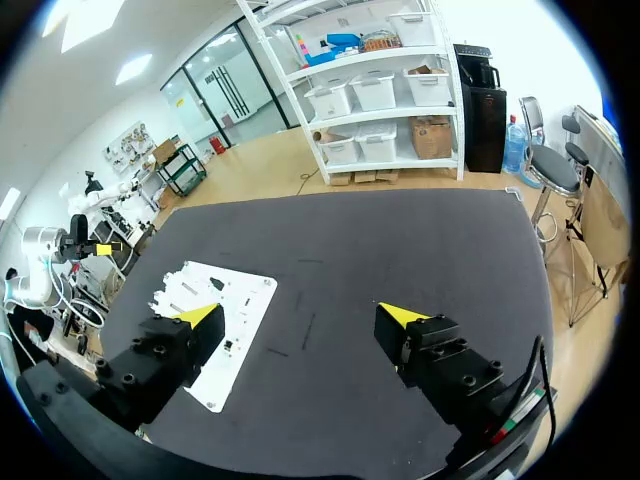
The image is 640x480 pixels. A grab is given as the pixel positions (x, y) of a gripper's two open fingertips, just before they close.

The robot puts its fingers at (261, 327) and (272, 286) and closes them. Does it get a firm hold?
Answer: No

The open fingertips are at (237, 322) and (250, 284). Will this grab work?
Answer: No

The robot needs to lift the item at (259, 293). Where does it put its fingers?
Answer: [[245, 327], [268, 283]]

